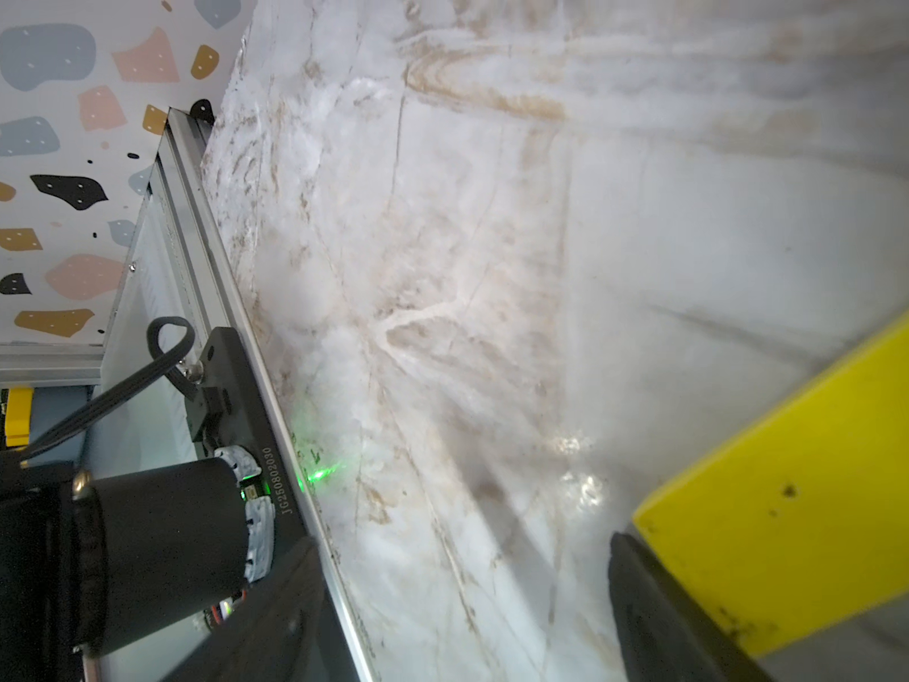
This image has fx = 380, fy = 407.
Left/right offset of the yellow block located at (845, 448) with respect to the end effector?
Right 6.5 centimeters.
